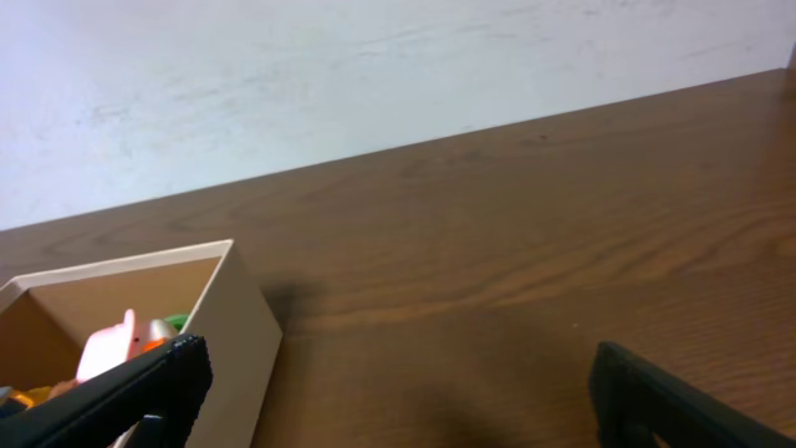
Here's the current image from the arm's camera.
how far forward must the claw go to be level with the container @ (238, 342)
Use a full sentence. Ignoring sideways offset, the container @ (238, 342) is ahead of the fingertips along the gripper's axis by 13.9 cm.
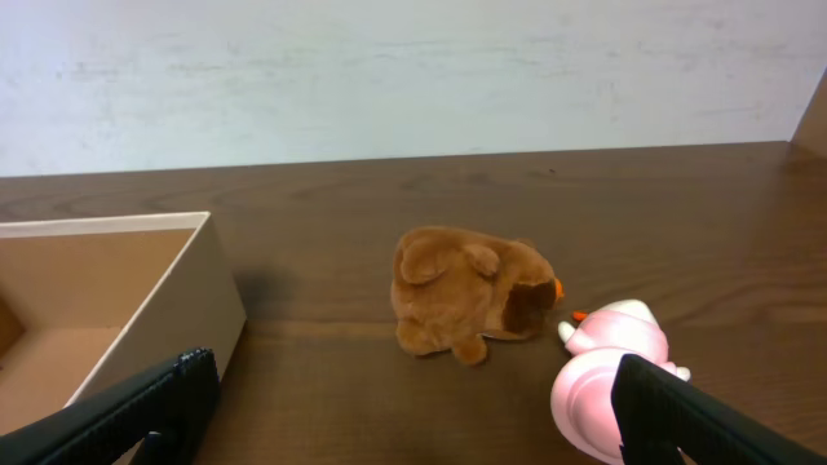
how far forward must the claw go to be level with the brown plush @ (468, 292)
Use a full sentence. Ignoring sideways offset, the brown plush @ (468, 292) is ahead of the fingertips along the gripper's axis by 16.1 cm.
